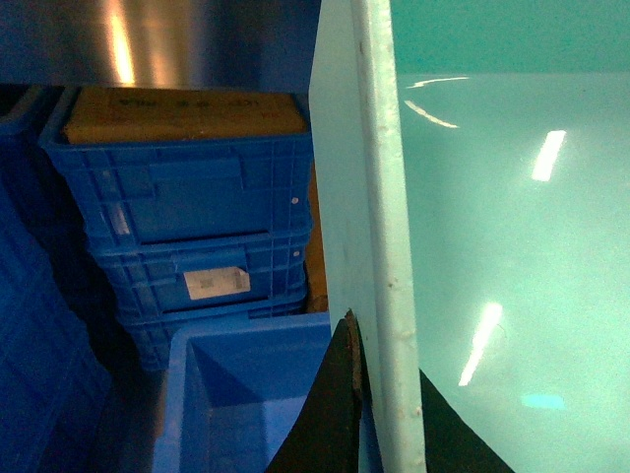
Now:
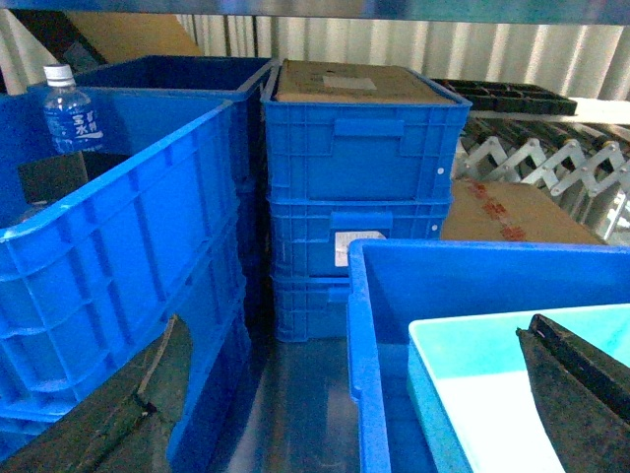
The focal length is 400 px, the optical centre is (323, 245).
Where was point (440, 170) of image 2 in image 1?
[294, 200]
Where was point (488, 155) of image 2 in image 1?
hidden
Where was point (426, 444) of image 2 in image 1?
out of view
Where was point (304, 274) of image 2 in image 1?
[156, 312]
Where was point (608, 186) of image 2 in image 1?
hidden
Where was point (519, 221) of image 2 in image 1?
hidden
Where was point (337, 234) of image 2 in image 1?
[185, 273]
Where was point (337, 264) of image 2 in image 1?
[192, 298]
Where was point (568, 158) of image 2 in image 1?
hidden
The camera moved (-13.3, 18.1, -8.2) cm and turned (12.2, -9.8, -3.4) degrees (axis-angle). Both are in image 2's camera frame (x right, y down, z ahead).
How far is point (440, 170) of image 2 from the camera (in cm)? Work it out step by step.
Match in image 1: (294, 200)
Lens distortion: small
Without the rotation = (294, 200) rotated by (-12.2, 9.8, 3.4) degrees = (363, 286)
Shift in y = 286 - 170 = 116 px
Pixels from centre = 286 - 245 = 41 px
Depth = (focal length · move down - pixels from centre · move ahead) / shift = (400 · 18.1 - 41 · (-8.2)) / 116 = (7240 - (-336.2)) / 116 = 7576.2 / 116 = 65.3 cm
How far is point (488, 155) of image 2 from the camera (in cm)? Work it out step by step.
Match in image 1: hidden, so can't triangulate
Depth by eye ≈ 115.0 cm
